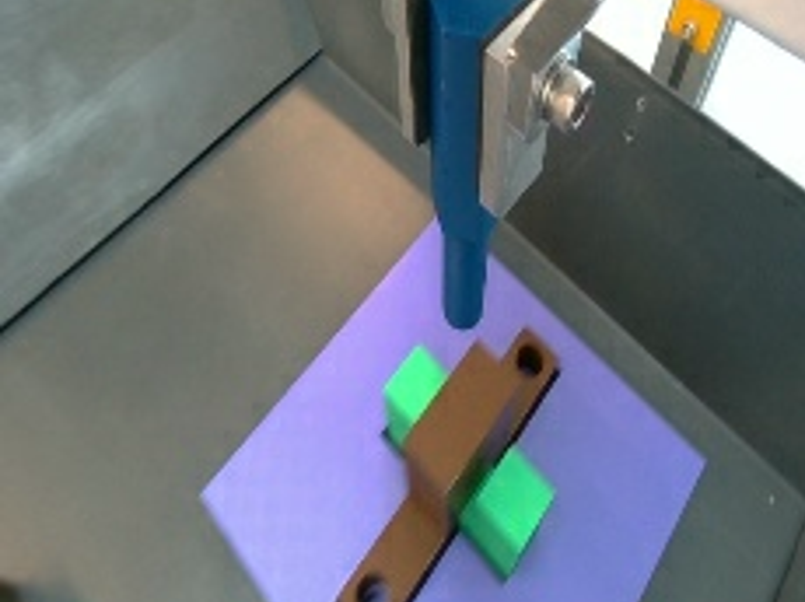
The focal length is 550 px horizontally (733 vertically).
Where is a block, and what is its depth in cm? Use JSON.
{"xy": [505, 512], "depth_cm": 28.4}
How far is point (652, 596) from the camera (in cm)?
36.7
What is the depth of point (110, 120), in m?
0.480
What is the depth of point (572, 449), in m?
0.354
